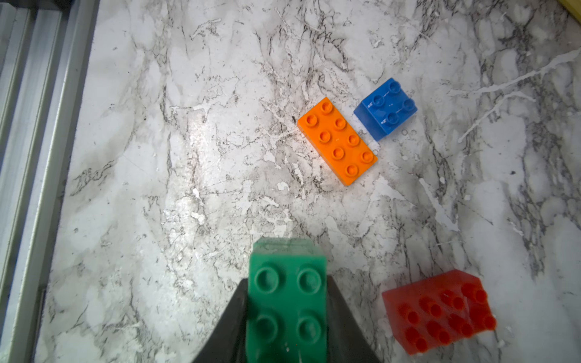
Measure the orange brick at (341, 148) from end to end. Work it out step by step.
Physical size ~ 6.3 cm
Endpoints: (310, 110), (362, 173)
Size in pixels = sqrt((362 - 310)**2 + (173 - 110)**2) = 82 px
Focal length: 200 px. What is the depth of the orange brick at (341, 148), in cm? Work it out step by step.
Depth = focal length * physical size / size in pixels = 200 * 6.3 / 82 = 15.4 cm
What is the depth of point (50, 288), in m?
0.156
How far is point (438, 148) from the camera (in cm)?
17.3
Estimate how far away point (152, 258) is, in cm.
16.0
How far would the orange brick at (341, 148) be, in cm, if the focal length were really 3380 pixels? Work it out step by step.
Depth = focal length * physical size / size in pixels = 3380 * 6.3 / 82 = 259.7 cm
